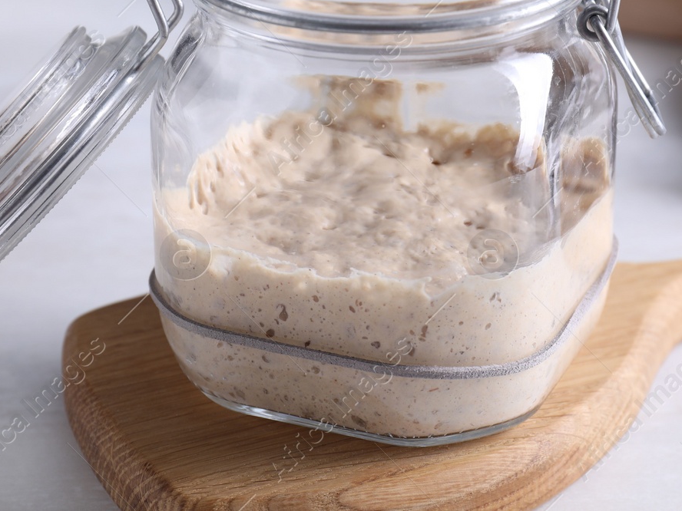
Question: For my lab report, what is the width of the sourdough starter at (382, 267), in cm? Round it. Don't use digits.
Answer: Ten centimetres.

